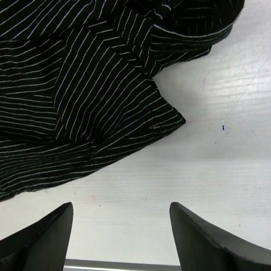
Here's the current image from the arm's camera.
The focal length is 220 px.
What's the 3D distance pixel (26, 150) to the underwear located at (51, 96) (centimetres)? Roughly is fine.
The distance is about 6 cm.
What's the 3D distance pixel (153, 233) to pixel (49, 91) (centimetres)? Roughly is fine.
The distance is about 21 cm.
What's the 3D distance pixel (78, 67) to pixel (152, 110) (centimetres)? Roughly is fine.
The distance is about 6 cm.
